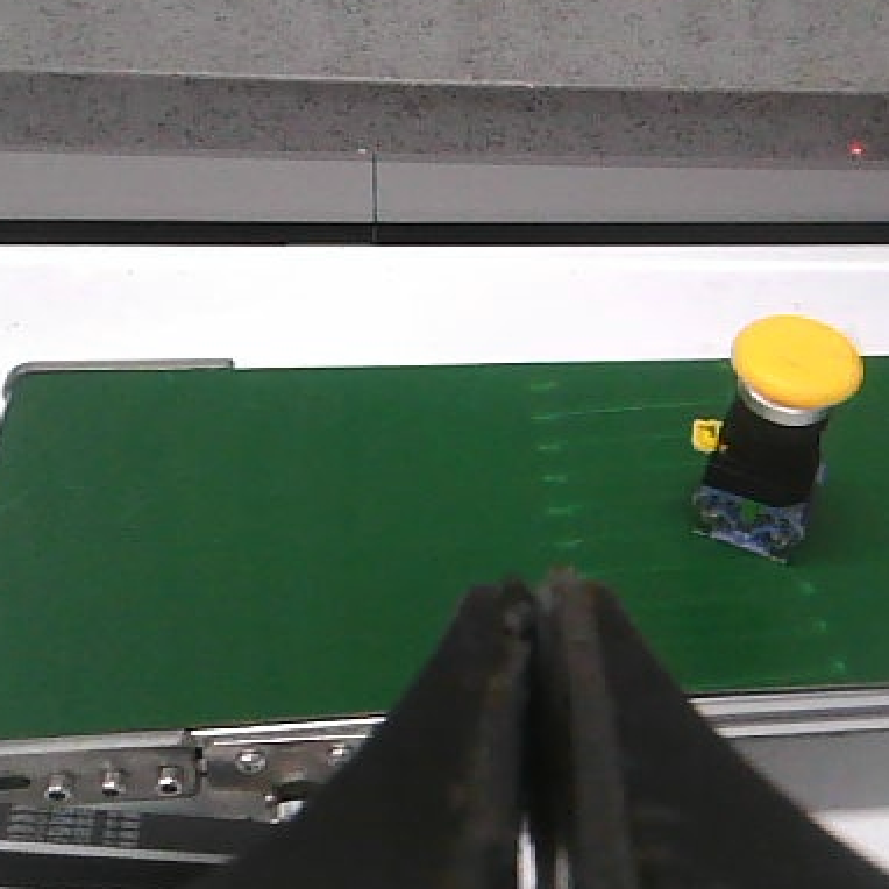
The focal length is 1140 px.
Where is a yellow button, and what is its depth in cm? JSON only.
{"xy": [792, 357], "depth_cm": 34.0}
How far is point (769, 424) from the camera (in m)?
0.345
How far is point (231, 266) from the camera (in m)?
0.578
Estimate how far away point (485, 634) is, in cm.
10.3
